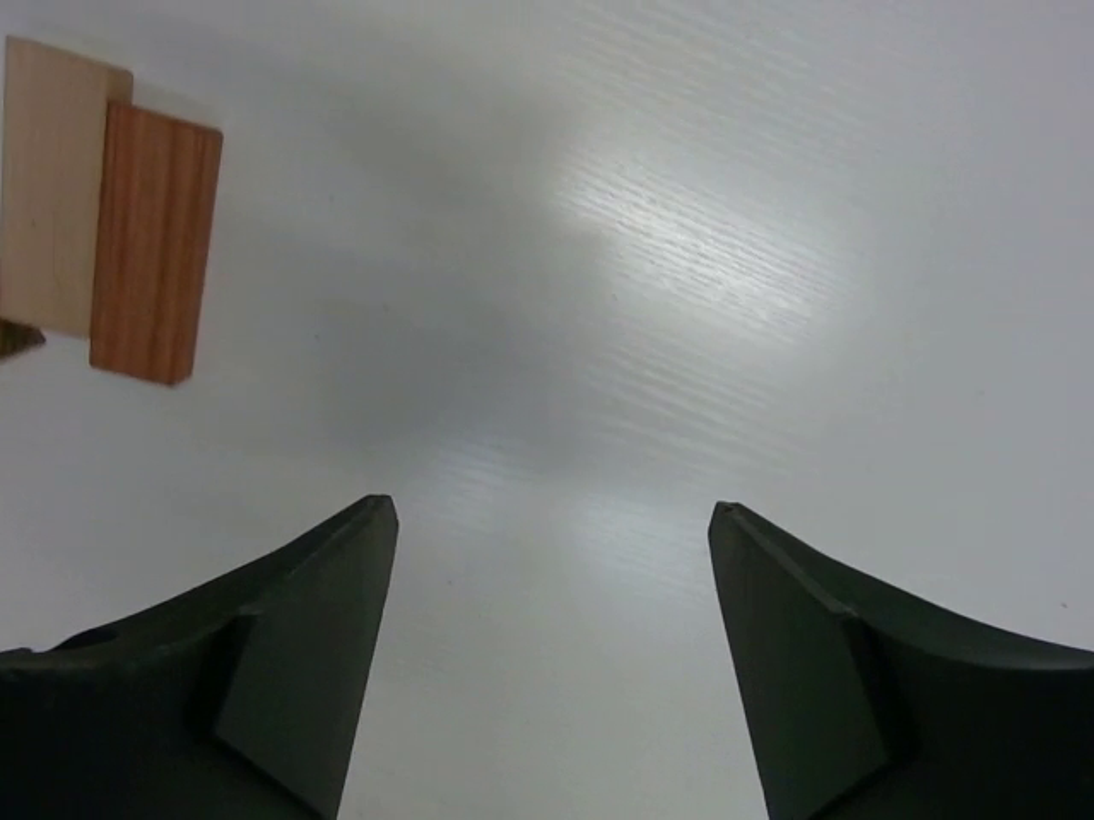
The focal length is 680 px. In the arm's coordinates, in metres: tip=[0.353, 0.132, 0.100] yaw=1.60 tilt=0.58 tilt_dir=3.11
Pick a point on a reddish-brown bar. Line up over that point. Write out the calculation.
Reddish-brown bar: at (154, 241)
Going straight down, the gripper lands at: (537, 392)
Offset right in the image ≈ -0.124 m
Offset up in the image ≈ 0.058 m
Image right, in the arm's axes = (cos(yaw), sin(yaw)) = (cos(1.60), sin(1.60)) = (-0.029, 1.000)
Image up, in the arm's axes = (-sin(yaw), cos(yaw)) = (-1.000, -0.029)
Move = offset right × image right + offset up × image up = -0.124 × (-0.029, 1.000) + 0.058 × (-1.000, -0.029) = (-0.054, -0.126) m
New position = tip + move = (0.353, 0.132) + (-0.054, -0.126) = (0.299, 0.006) m
Distance to move = √((-0.054)² + (-0.126)²) = 0.137 m
Lined up to begin with (within 0.02 m)? 0.137 ≥ 0.02, so no
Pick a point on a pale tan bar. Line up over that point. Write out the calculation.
Pale tan bar: at (53, 185)
Going straight down, the gripper lands at: (537, 392)
Offset right in the image ≈ -0.153 m
Offset up in the image ≈ 0.075 m
Image right, in the arm's axes = (cos(yaw), sin(yaw)) = (cos(1.60), sin(1.60)) = (-0.029, 1.000)
Image up, in the arm's axes = (-sin(yaw), cos(yaw)) = (-1.000, -0.029)
Move = offset right × image right + offset up × image up = -0.153 × (-0.029, 1.000) + 0.075 × (-1.000, -0.029) = (-0.071, -0.155) m
New position = tip + move = (0.353, 0.132) + (-0.071, -0.155) = (0.282, -0.023) m
Distance to move = √((-0.071)² + (-0.155)²) = 0.170 m
Lined up to begin with (within 0.02 m)? 0.170 ≥ 0.02, so no
